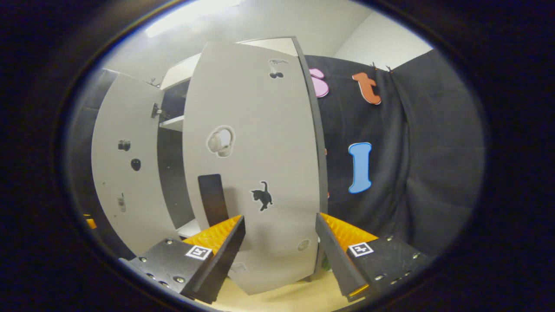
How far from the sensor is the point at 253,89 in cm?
24.1

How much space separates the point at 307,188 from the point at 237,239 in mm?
201

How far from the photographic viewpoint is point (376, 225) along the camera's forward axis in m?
0.69

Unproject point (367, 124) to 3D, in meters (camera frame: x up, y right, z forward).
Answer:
(0.226, 0.508, 0.643)

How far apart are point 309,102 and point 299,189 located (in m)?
0.22

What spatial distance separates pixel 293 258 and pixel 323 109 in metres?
0.71

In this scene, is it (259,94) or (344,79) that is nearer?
(259,94)

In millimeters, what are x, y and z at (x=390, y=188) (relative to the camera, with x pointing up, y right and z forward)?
(-213, 728, 665)

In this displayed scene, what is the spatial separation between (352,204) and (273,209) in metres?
0.63

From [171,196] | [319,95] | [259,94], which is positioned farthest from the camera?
[319,95]

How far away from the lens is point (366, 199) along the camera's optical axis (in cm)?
67.4

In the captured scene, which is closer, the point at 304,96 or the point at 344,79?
the point at 304,96

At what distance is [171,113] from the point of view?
15.35 inches

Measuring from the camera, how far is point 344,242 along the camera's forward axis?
82mm

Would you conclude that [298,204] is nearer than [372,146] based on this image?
Yes

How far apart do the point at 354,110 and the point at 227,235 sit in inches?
31.95

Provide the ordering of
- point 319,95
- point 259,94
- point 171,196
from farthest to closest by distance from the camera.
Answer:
1. point 319,95
2. point 171,196
3. point 259,94

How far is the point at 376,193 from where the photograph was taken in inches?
26.33

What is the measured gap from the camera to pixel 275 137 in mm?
261

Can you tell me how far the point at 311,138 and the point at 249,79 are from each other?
19.3 centimetres

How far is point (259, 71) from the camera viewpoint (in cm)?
24.5

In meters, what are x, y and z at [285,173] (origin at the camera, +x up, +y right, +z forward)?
(-0.031, 0.015, 0.268)

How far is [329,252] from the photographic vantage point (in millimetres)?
88
